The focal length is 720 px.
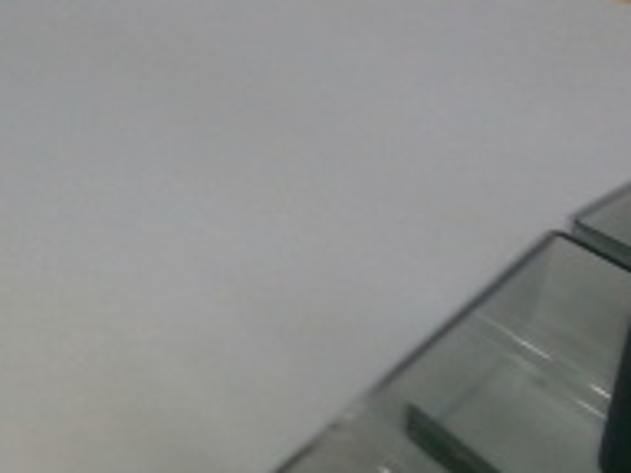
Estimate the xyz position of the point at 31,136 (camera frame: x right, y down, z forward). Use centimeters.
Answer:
(-14.0, -5.0, 33.9)

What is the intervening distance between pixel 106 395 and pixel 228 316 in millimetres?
52

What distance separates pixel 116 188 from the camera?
0.31 m

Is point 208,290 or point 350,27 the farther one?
point 350,27

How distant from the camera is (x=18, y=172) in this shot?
1.051 feet

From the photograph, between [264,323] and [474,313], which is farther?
[264,323]

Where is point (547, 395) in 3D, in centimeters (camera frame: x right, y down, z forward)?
(6.8, 4.8, 22.7)

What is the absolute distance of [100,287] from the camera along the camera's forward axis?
268 millimetres

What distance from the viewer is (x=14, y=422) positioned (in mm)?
229

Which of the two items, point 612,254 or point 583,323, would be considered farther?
point 583,323

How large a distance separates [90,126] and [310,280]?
5.85 inches

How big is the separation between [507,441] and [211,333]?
101 mm

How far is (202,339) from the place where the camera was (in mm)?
249

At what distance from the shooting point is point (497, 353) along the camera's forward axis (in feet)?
0.76

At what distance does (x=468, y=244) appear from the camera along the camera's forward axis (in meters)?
0.27

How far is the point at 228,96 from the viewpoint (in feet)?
1.13

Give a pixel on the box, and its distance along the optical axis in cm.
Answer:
[484,454], 21.2 cm

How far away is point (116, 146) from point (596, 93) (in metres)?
0.21
